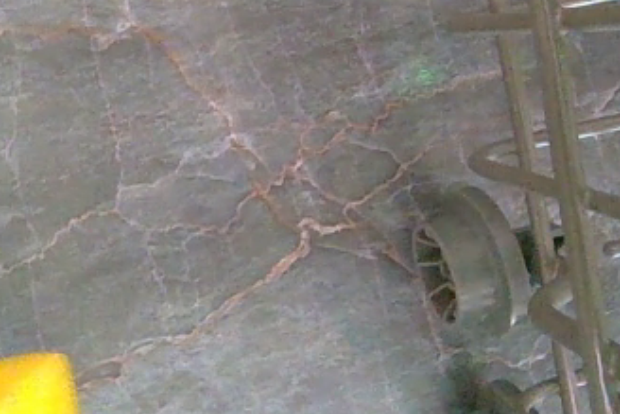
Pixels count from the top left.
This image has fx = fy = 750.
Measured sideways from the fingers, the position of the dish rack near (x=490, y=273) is 3.2 cm to the right.
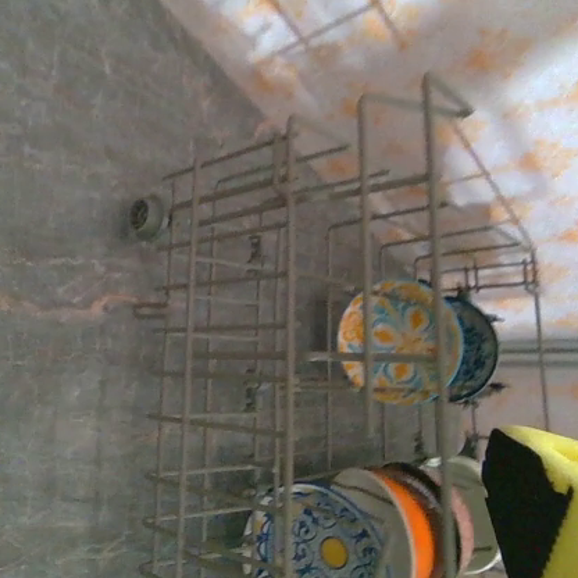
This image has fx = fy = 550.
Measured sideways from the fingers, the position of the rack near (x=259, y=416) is 2.8 cm to the right.
